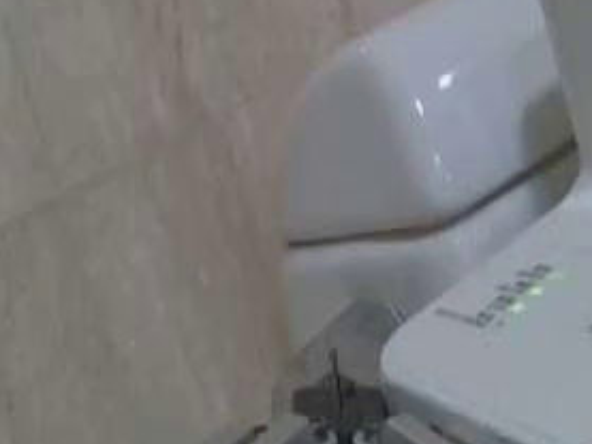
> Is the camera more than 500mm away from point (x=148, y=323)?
no
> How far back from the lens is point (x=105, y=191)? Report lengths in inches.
approximately 14.0in
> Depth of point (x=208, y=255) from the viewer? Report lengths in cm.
approximately 37.3cm
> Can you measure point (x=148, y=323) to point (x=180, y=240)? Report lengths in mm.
approximately 37mm
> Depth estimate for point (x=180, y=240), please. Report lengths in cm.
approximately 36.8cm
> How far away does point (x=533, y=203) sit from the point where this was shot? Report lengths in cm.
approximately 28.1cm
